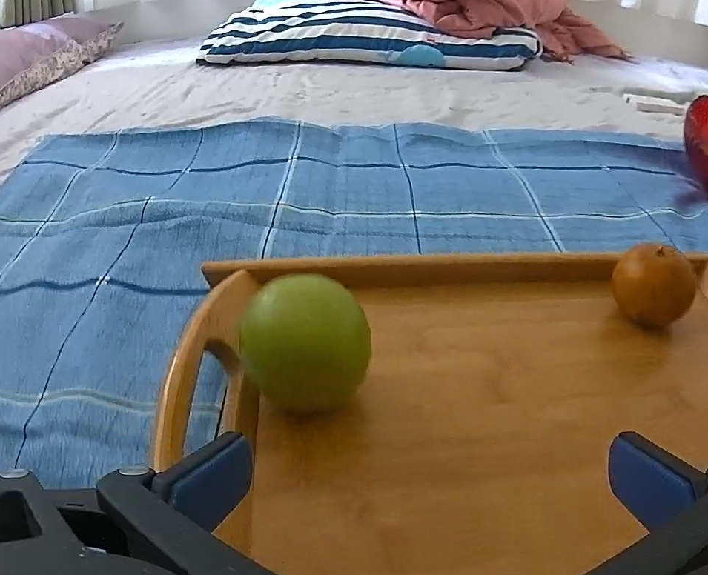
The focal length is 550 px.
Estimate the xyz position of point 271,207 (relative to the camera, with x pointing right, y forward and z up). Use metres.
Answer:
(-0.065, 0.425, 0.062)

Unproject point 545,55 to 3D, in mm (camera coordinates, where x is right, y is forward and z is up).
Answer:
(453, 1219, 578)

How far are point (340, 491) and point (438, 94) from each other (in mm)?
739

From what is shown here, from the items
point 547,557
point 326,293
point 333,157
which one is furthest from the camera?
point 333,157

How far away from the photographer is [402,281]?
13.33 inches

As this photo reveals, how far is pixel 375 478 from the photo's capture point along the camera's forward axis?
0.223m

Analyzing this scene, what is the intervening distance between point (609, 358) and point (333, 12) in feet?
3.352

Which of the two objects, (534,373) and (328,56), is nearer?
(534,373)

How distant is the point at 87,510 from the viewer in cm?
8.4

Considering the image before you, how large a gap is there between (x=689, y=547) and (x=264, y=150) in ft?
1.722

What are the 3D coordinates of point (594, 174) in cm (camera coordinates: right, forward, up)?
(24.4, 52.5, 11.9)

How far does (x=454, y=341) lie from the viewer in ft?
0.976

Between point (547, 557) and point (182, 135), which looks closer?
point (547, 557)

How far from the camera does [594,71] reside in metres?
1.118

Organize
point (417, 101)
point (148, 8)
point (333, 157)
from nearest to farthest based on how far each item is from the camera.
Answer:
point (333, 157)
point (417, 101)
point (148, 8)

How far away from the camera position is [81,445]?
23.3 cm

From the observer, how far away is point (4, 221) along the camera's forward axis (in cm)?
42.9

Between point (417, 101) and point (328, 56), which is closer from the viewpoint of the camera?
point (417, 101)

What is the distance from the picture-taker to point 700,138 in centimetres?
49.9

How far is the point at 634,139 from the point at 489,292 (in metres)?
0.405

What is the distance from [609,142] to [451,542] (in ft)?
1.757

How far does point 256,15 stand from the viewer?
3.692 ft

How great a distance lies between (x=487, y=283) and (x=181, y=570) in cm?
29.9
